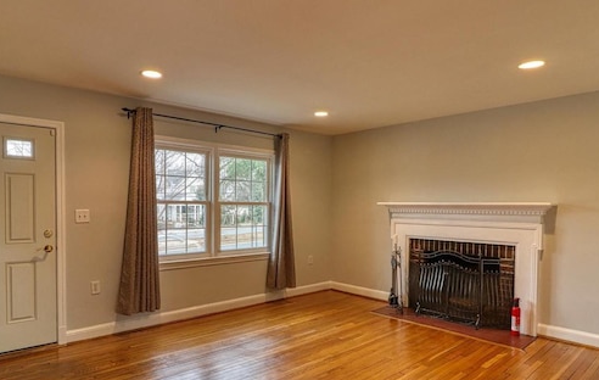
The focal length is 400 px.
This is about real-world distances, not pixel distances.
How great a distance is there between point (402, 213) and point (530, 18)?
9.90 feet

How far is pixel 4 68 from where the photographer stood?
10.1 ft

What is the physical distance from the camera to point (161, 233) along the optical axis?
421 centimetres

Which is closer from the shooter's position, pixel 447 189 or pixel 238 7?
pixel 238 7

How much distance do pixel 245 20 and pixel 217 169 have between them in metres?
2.57

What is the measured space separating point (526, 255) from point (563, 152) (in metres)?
1.04

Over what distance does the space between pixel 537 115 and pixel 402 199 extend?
1726 millimetres

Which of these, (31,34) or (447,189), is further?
(447,189)

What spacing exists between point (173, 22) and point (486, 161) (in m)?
3.54

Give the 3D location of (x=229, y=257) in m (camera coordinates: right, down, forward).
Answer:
(-0.85, 0.82, 4.76)

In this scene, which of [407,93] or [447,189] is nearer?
[407,93]

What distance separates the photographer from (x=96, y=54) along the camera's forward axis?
2.79 meters

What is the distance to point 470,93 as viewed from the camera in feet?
12.4

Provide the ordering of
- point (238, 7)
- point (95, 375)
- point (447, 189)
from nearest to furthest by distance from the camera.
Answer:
point (238, 7) < point (95, 375) < point (447, 189)

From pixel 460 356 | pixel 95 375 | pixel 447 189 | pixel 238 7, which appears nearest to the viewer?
pixel 238 7

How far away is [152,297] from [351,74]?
2835 mm

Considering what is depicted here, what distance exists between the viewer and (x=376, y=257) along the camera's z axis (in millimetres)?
5408

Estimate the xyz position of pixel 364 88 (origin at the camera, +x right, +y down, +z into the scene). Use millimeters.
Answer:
(576, -900, 3618)

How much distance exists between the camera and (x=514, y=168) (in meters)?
4.23

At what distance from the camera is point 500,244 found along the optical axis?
4.21m

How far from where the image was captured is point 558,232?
3909mm

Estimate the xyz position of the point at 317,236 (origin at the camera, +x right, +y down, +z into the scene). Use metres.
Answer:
(0.25, 0.70, 5.83)

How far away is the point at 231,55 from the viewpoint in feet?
9.31
